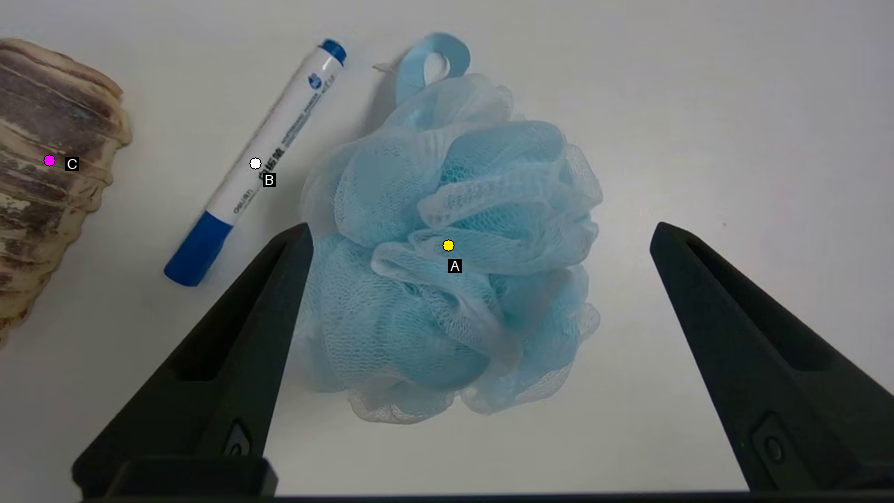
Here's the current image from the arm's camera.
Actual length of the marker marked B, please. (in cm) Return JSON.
{"estimate_cm": 15.5}
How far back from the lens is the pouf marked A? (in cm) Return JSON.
{"estimate_cm": 14.5}
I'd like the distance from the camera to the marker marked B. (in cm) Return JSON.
{"estimate_cm": 24.6}
